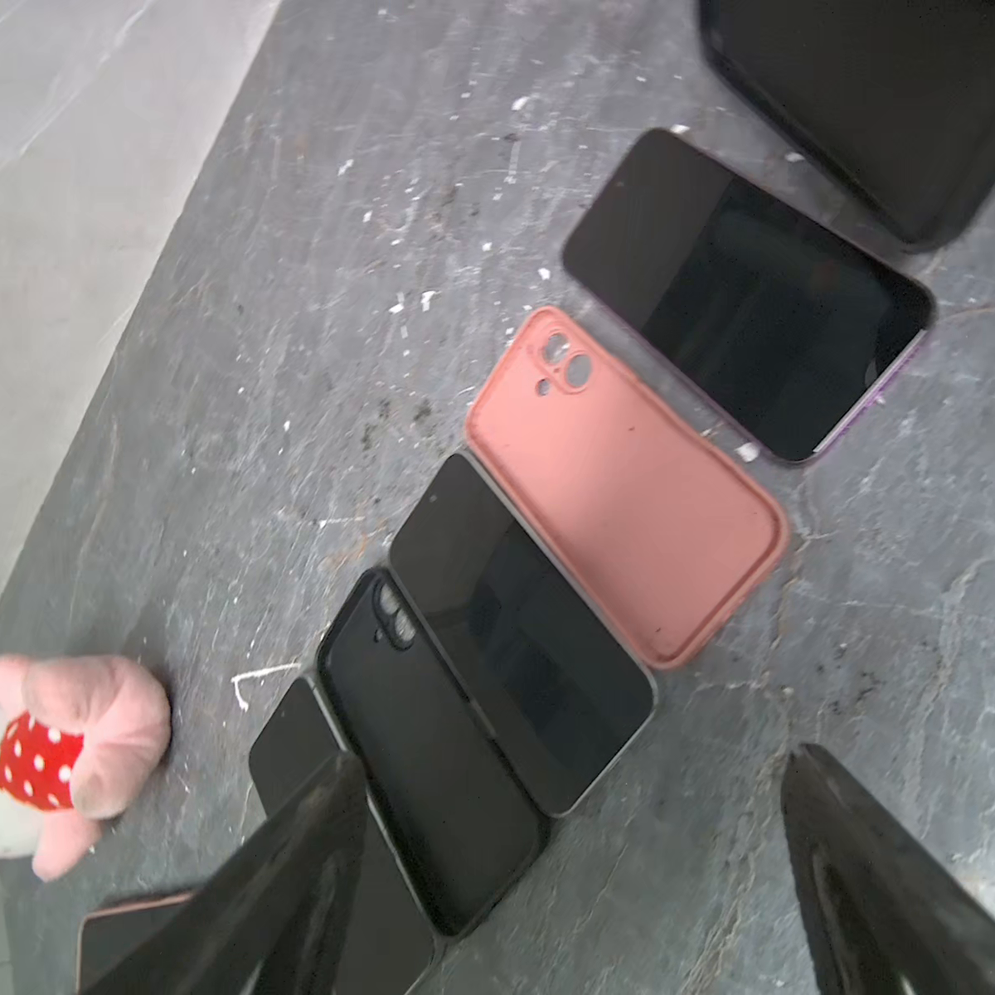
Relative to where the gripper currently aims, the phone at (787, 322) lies 8 cm right and 4 cm up.
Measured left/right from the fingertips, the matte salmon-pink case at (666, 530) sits 4 cm right.
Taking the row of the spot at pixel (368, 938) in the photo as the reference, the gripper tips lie above it.
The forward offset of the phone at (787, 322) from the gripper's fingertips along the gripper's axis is 15 cm.
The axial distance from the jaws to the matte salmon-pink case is 13 cm.
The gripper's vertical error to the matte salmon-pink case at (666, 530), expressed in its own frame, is 3 cm down.
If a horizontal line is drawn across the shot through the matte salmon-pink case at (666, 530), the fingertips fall below it.
